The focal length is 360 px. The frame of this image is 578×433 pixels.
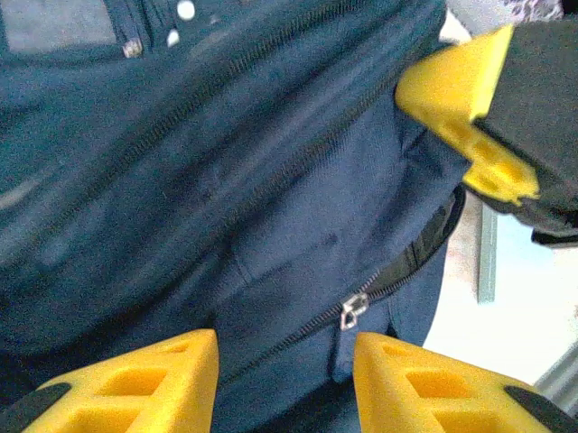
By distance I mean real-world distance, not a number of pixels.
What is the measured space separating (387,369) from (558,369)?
15.64 inches

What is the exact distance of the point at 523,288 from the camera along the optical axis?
0.383 m

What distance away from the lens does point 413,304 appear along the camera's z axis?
185mm

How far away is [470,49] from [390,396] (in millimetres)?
115

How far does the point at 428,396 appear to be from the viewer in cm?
7.3

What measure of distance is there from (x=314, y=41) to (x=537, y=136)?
8.0 centimetres

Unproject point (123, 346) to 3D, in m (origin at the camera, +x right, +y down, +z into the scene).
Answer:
(-0.063, 0.050, 0.140)

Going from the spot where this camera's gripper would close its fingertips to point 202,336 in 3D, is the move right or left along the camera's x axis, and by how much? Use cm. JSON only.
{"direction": "left", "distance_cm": 2.0}

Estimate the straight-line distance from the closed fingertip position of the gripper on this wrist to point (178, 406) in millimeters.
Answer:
38

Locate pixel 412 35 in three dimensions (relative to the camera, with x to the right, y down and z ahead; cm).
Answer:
(4.7, -6.7, 12.9)

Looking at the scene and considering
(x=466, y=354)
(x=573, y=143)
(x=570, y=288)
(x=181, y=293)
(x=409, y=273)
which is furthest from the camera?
(x=570, y=288)

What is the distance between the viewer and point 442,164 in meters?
0.139

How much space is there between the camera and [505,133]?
0.364 ft

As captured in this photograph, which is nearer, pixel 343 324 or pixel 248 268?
pixel 248 268

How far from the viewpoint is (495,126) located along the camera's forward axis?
0.367ft

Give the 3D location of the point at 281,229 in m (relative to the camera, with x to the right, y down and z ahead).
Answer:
(-0.001, 0.004, 0.127)

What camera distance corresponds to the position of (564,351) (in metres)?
0.362

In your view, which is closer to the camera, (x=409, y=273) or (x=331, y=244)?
(x=331, y=244)

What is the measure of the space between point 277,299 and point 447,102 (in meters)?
0.092

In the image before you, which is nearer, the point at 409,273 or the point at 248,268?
the point at 248,268

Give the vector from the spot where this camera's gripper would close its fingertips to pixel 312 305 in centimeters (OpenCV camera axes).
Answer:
(1.0, -0.1, 4.2)

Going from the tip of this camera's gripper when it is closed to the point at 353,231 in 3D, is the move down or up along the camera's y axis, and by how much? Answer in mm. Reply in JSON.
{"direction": "up", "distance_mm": 30}

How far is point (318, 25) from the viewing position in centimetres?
12.6

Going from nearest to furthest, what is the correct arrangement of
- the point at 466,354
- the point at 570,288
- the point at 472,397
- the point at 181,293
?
the point at 472,397 → the point at 181,293 → the point at 466,354 → the point at 570,288

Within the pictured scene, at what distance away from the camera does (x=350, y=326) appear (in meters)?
0.153

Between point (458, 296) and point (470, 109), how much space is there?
0.288m

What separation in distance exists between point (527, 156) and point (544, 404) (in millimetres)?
80
